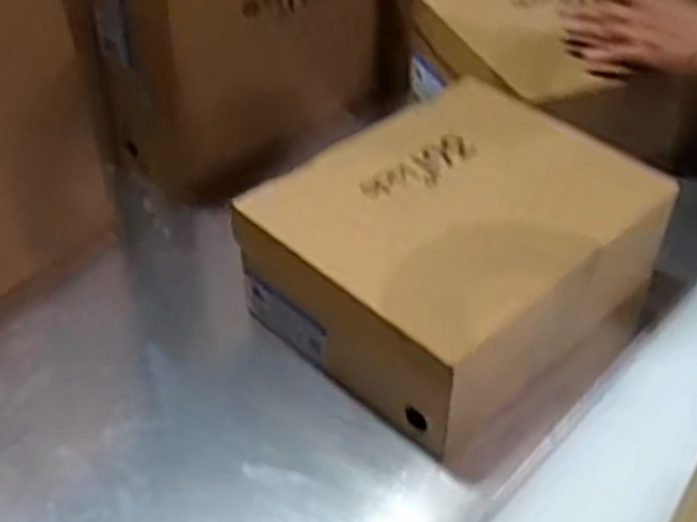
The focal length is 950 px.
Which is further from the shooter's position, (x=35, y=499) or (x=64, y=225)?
(x=64, y=225)

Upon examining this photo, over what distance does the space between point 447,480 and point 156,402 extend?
0.254 metres

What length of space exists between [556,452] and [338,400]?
0.192m

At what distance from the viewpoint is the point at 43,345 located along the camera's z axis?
0.869 m

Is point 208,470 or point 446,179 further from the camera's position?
point 446,179

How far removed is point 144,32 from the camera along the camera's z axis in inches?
35.19

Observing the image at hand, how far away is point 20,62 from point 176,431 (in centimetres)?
33.2

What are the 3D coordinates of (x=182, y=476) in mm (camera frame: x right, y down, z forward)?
(-131, 171, 759)

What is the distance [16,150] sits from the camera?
2.720 ft

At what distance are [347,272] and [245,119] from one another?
0.788 ft

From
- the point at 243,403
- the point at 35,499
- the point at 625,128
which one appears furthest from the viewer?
the point at 625,128

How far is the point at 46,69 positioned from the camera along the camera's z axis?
0.823 meters

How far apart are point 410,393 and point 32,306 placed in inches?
14.91

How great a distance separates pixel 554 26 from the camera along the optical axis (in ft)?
3.385

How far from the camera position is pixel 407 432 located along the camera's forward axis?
76.9cm

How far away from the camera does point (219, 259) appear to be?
0.986 meters

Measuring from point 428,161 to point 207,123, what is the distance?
21.7 centimetres

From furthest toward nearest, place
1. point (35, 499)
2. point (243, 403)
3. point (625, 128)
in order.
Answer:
point (625, 128) → point (243, 403) → point (35, 499)

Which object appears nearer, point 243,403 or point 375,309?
point 375,309

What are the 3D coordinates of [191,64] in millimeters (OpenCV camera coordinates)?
(-145, -181, 885)

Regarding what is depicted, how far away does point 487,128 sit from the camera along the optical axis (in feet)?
2.933

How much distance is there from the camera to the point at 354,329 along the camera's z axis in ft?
2.542

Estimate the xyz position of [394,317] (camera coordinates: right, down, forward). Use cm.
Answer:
(3.5, 4.3, 73.4)
